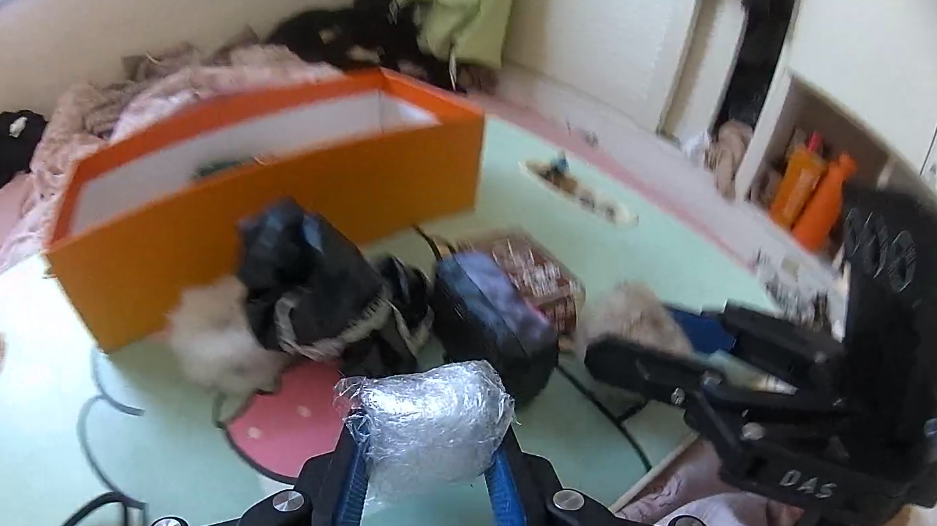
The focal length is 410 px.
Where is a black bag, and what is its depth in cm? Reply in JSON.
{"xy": [482, 320], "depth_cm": 13.8}
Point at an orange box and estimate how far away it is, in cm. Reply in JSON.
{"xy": [375, 151], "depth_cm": 17.1}
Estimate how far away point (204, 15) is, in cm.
86.3
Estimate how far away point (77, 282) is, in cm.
12.2
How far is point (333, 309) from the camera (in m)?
0.123
